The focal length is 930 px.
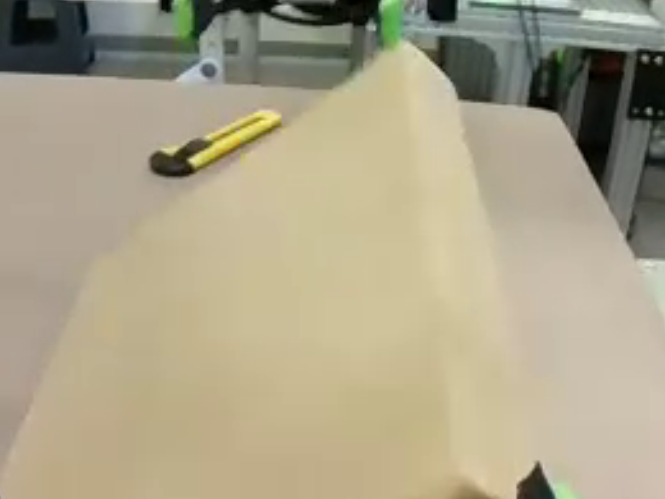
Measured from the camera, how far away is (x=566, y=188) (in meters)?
0.732

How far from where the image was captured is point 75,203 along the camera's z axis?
0.643 m

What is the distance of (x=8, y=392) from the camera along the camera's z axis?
0.468 m

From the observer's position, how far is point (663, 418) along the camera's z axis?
499mm

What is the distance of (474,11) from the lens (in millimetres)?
1655

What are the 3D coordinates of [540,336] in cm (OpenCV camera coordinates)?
(12.9, 5.3, 55.8)

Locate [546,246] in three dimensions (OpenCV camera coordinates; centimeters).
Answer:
(15.3, -0.1, 65.0)

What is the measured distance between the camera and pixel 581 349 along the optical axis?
550 millimetres

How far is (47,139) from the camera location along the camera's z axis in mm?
729

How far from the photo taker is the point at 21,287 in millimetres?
552

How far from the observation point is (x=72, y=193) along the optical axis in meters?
0.657
